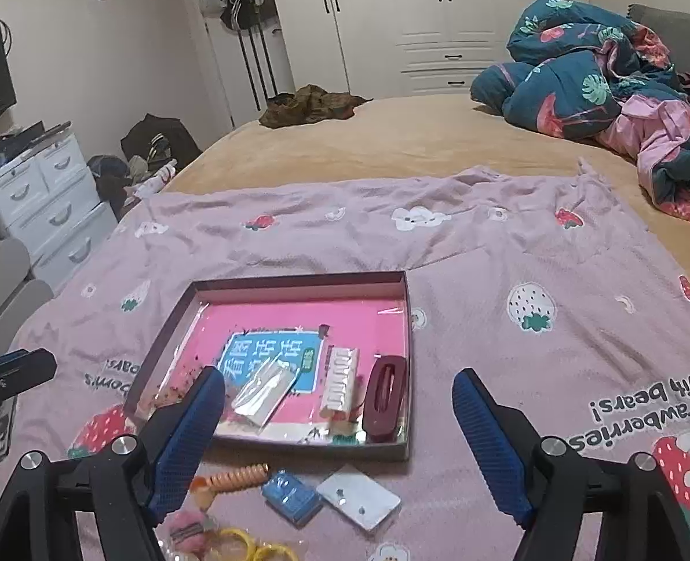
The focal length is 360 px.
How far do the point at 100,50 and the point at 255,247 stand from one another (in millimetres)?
2305

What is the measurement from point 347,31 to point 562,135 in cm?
188.7

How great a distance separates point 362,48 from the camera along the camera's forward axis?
84.45 inches

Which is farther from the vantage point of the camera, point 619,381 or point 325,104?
point 325,104

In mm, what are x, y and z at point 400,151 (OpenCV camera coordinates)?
(149, -343, 897)

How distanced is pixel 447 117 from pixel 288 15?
1748 millimetres

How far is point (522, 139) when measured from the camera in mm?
885

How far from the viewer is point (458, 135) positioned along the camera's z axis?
95.8 cm

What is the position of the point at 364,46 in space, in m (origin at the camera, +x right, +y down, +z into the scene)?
(0.143, -1.659, 2.125)

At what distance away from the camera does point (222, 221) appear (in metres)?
0.673

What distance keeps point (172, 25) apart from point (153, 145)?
1.433 meters

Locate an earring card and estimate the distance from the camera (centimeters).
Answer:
[360,498], 25.2 centimeters

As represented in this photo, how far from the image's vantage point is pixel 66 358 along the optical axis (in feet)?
1.408

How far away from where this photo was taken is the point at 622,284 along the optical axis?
366 millimetres

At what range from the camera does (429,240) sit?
516 mm

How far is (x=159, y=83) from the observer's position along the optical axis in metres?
2.205

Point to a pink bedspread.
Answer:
(545,272)

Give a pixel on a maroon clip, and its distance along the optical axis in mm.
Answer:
(386, 393), 321 mm

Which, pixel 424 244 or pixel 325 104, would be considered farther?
pixel 325 104

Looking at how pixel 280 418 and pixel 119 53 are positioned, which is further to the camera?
pixel 119 53
